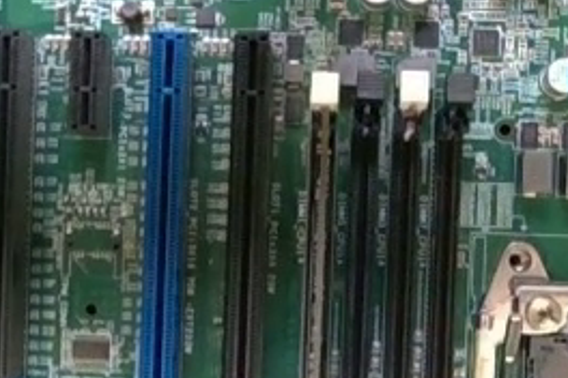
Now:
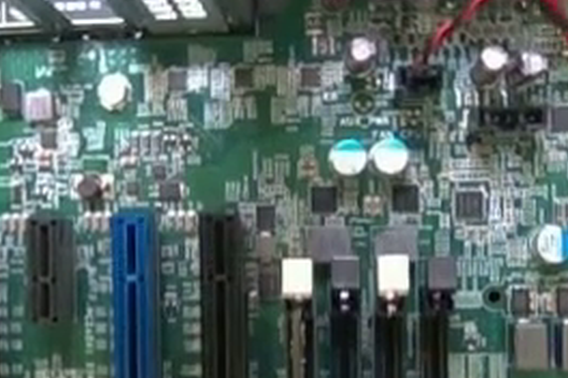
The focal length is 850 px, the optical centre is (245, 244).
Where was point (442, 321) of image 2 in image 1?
[456, 145]
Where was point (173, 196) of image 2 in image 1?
[208, 24]
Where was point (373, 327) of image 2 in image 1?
[390, 153]
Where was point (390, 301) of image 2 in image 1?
[410, 119]
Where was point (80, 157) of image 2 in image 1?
out of view
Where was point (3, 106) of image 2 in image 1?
out of view
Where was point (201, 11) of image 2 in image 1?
out of view
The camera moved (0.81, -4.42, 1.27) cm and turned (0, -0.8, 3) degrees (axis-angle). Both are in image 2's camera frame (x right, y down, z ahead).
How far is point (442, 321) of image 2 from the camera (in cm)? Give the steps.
Same point in image 1: (456, 145)
Lens distortion: small
With the camera's turn undone = (456, 145) rotated by (0, 0.8, -3) degrees = (463, 133)
Parallax in y = 133 - 321 = -188 px
Pixels from centre = 133 - 244 = -111 px
Depth = (focal length · move down - pixels from centre · move ahead) / parallax = (850 · (-4.42) - (-111) · 1.27) / (-188) = (-3757 - (-140.97)) / (-188) = -3616.03 / (-188) = 19.2 cm
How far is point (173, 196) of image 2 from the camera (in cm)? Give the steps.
Same point in image 1: (208, 24)
Lens distortion: small
With the camera's turn undone = (208, 24) rotated by (0, 0.8, -3) degrees = (208, 26)
Parallax in y = 26 - 196 = -170 px
Pixels from centre = 26 - 244 = -218 px
Depth = (focal length · move down - pixels from centre · move ahead) / parallax = (850 · (-4.42) - (-218) · 1.27) / (-170) = (-3757 - (-276.86)) / (-170) = -3480.14 / (-170) = 20.5 cm
